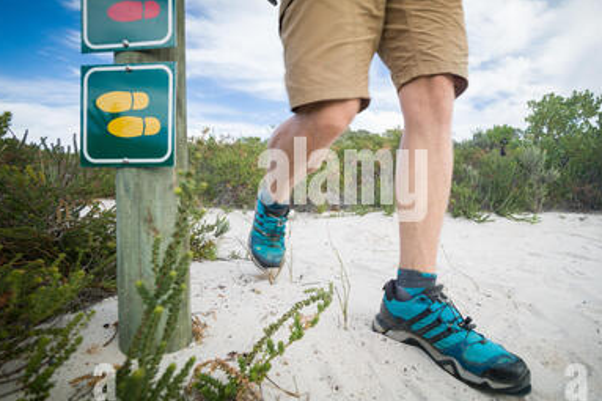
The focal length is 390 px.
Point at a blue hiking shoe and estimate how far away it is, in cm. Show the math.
Pixel: (450, 340)
Edges: (384, 296), (530, 390)
Span in the image = sqrt((530 - 384)**2 + (390 - 296)**2) = 174 px
Real span ~ 30.9 cm
Depth = focal length * real span / span in the image = 390 * 30.9 / 174 = 69.3 cm
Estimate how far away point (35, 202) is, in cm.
86.1
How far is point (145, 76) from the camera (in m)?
0.586
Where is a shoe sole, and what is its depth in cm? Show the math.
Pixel: (455, 364)
Edges: (371, 326), (524, 395)
Span in the image = sqrt((524 - 371)**2 + (395 - 326)**2) = 168 px
Real span ~ 28.4 cm
Depth = focal length * real span / span in the image = 390 * 28.4 / 168 = 65.9 cm
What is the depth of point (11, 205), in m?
0.854
